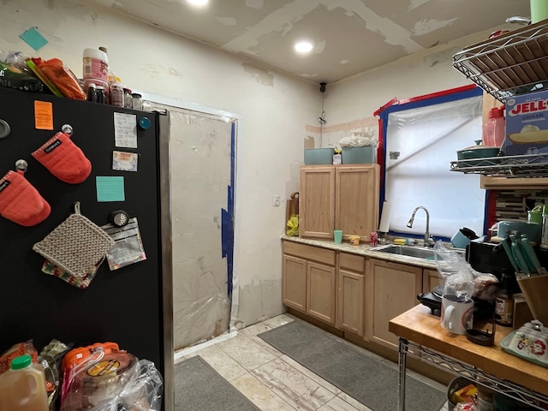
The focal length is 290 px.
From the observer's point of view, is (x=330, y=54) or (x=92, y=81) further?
(x=330, y=54)

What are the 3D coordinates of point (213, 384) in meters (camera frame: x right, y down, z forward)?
(-0.44, 1.30, 2.13)

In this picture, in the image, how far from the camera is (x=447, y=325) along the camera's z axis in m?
1.09

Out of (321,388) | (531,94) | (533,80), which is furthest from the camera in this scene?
(321,388)

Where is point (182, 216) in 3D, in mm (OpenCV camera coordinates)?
(-783, 92, 2506)

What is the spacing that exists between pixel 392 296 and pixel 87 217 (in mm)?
2171

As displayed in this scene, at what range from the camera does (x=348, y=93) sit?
333 centimetres

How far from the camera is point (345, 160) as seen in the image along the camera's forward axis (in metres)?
3.00

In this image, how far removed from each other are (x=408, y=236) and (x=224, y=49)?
2499 millimetres

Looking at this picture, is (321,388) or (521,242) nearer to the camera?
(521,242)

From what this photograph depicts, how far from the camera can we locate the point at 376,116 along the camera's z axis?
3.10m

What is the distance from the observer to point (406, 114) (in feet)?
9.46

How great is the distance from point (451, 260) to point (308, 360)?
1.61 metres

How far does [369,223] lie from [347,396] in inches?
57.8

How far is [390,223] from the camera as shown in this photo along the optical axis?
299cm

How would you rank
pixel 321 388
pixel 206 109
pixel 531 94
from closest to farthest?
pixel 531 94
pixel 321 388
pixel 206 109

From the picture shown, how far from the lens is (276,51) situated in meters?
2.70

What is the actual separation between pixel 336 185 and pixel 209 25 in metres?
1.81

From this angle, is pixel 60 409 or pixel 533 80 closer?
pixel 60 409

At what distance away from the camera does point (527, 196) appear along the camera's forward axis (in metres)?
2.11

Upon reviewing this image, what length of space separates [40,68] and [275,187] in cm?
235

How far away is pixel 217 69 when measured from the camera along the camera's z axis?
8.79ft

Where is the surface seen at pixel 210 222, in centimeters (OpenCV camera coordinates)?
(-59, 15, 268)
